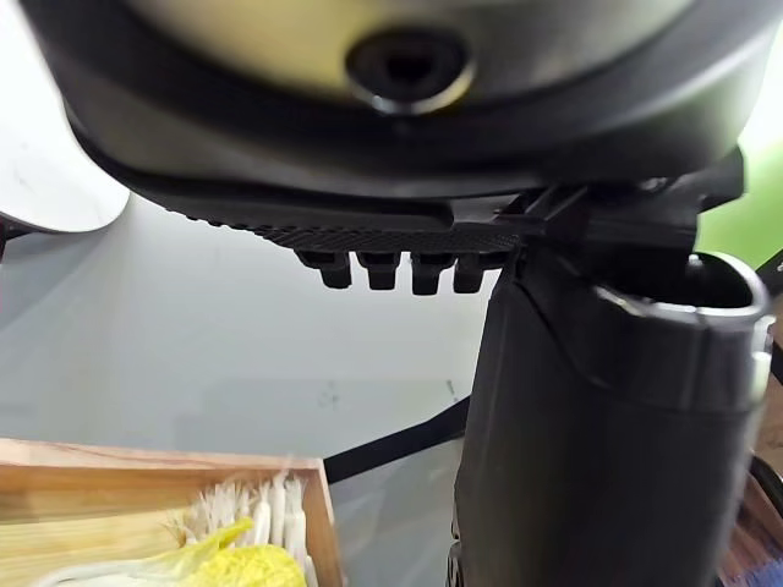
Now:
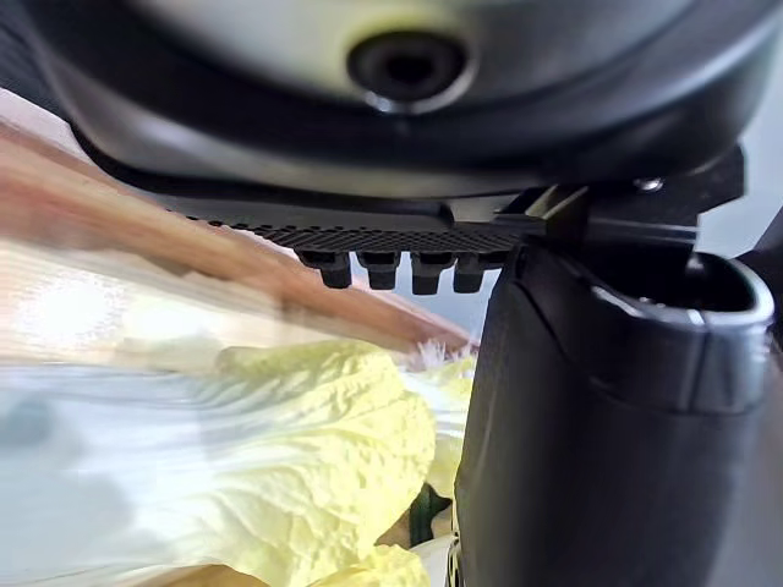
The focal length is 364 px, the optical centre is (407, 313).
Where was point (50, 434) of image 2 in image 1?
out of view
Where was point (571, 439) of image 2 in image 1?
on the gripper
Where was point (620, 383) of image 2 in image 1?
on the gripper
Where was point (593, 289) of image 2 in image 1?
on the gripper
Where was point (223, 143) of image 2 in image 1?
on the gripper
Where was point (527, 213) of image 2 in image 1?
on the gripper
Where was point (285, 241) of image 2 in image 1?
on the gripper
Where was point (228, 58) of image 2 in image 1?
on the gripper
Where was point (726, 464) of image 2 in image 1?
on the gripper
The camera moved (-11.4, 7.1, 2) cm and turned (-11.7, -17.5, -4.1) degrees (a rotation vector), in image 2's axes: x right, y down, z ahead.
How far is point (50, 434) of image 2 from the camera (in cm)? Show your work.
Match in image 1: out of view, so can't triangulate
Depth by eye ≈ 11.9 cm
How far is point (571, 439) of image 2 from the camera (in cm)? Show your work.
Match in image 1: it moves with the camera, so can't triangulate
Depth by eye ≈ 4.7 cm
